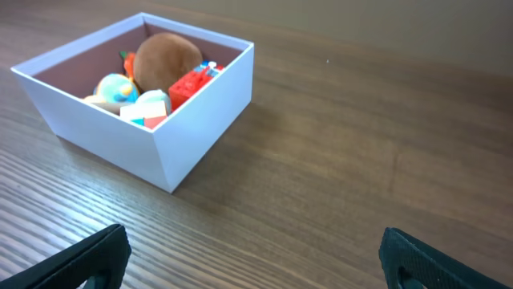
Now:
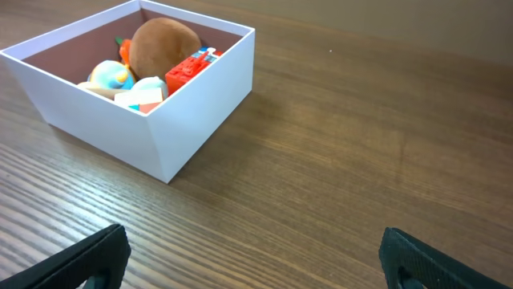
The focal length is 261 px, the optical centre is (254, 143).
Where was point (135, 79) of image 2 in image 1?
[139, 92]
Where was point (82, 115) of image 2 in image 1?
[89, 128]
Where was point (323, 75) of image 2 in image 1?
[320, 85]
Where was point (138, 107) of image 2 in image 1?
[143, 121]
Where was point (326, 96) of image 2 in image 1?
[323, 107]
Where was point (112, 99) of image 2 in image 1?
[118, 113]
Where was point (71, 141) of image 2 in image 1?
[78, 152]
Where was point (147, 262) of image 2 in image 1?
[152, 268]
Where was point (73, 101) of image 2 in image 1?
[82, 116]
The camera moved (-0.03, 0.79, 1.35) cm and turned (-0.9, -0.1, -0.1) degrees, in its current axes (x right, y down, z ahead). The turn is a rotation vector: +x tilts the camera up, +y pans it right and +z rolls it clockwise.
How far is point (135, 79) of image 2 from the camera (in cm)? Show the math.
Same point in image 1: (139, 92)
Lens distortion: small
With the camera's turn undone = (139, 92) rotated by (0.9, 0.1, 0.1) degrees = (139, 88)
Parallax in y = 88 - 79 = 9 px, too small to triangulate
Depth ≈ 33.1 cm
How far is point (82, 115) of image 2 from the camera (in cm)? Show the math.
Same point in image 1: (89, 128)
Lens distortion: small
With the camera's turn undone = (89, 128) rotated by (0.9, 0.1, 0.1) degrees = (89, 124)
Parallax in y = 124 - 115 = 9 px, too small to triangulate
Depth ≈ 25.3 cm
